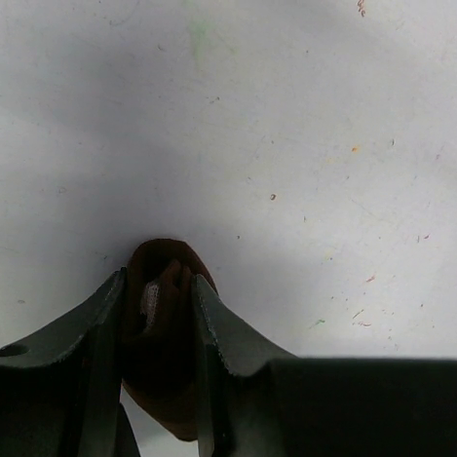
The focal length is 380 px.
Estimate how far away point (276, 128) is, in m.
0.148
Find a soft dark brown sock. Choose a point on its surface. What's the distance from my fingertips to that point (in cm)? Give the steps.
Where the fingertips would meet: pixel (160, 281), depth ≈ 14.9 cm
Soft dark brown sock: pixel (156, 321), depth ≈ 13.9 cm
Ahead = object depth − fingertip depth = 13.9 − 14.9 = -1.0 cm
Right of the fingertips ≈ -0.1 cm
Down from the fingertips ≈ 1.3 cm
Total distance = √(ahead² + right² + down²) = √((-1.0)² + (-0.1)² + 1.3²) = 1.6 cm
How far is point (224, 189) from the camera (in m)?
0.154
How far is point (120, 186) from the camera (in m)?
0.137
